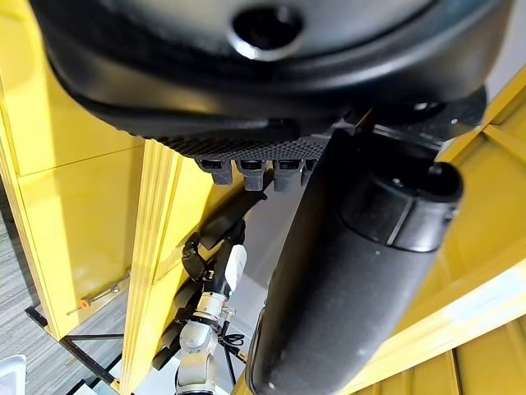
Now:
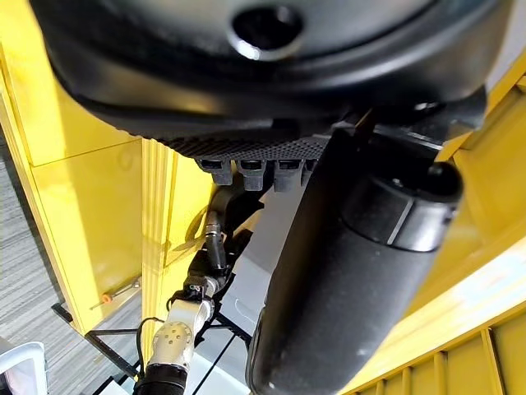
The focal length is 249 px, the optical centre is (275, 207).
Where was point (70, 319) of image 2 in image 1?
[44, 324]
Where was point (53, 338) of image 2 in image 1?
[25, 341]
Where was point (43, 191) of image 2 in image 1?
[27, 198]
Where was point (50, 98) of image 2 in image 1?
[43, 109]
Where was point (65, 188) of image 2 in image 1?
[50, 197]
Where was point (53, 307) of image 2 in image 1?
[26, 310]
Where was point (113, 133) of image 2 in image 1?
[103, 143]
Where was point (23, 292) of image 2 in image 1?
out of view
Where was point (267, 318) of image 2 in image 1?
on the gripper
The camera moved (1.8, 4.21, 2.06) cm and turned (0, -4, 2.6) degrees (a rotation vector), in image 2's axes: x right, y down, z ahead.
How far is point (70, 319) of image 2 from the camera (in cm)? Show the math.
In image 1: (44, 324)
Lens distortion: small
With the camera's turn undone = (44, 324) rotated by (0, 4, -2.6) degrees = (79, 327)
Parallax in x = 79 - 70 = 9 px, too small to triangulate
Estimated depth: about 107.5 cm
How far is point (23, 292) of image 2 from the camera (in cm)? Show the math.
In image 1: out of view, so can't triangulate
Estimated depth: about 81.8 cm
